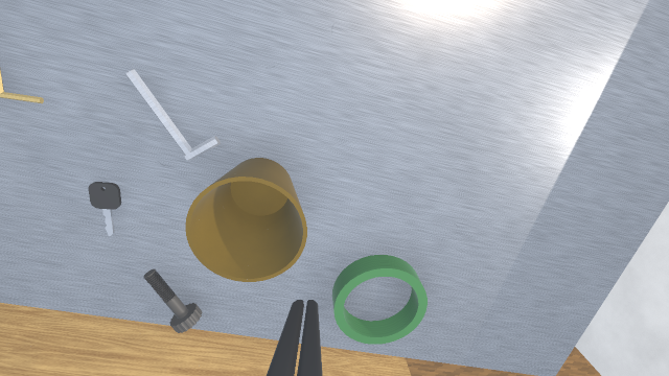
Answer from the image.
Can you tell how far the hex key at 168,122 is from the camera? Approximately 28.6 centimeters.
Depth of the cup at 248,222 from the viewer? 31.3 centimeters from the camera.
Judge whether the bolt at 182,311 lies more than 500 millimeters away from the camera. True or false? false
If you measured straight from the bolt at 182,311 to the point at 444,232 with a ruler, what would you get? Roughly 26.8 centimeters in a straight line.
